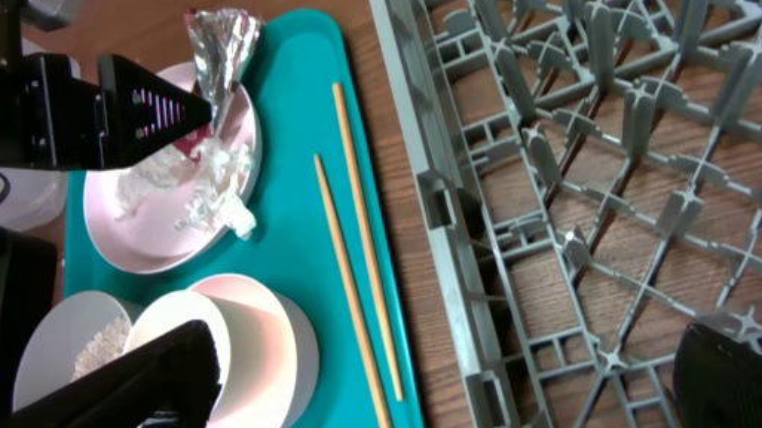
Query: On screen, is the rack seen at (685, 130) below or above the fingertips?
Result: The rack seen at (685, 130) appears above the fingertips in the image.
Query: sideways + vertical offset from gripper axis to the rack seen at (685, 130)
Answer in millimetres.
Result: To center the rack seen at (685, 130) on the tool axis, the gripper moves 148 millimetres to the right and 28 millimetres down.
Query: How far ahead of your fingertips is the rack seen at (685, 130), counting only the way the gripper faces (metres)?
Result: Looks like 0.209 metres.
